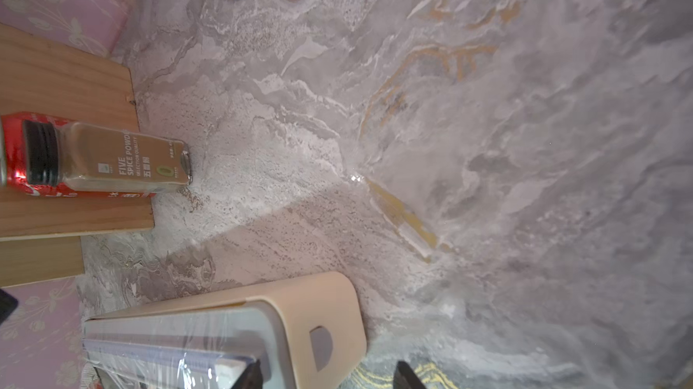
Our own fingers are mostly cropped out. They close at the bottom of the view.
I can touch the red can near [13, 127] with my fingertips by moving 24 centimeters to the left, 6 centimeters up and 15 centimeters forward.
